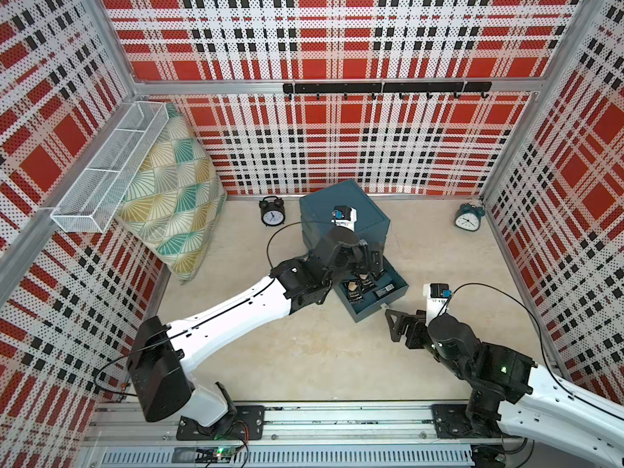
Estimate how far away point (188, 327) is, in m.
0.443
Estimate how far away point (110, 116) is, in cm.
83.8
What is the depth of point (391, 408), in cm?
78.2
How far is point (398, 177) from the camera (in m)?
1.248
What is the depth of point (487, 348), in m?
0.583
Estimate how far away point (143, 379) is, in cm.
44.3
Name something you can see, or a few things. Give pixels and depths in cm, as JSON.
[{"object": "teal alarm clock", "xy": [469, 216], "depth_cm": 109.2}, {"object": "patterned pillow", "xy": [172, 203], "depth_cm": 86.9}, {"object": "black hook rail", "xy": [429, 88], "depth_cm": 90.3}, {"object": "white wire basket", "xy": [95, 197], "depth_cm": 70.8}]
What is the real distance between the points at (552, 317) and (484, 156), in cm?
57.4
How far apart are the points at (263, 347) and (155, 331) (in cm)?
48.7
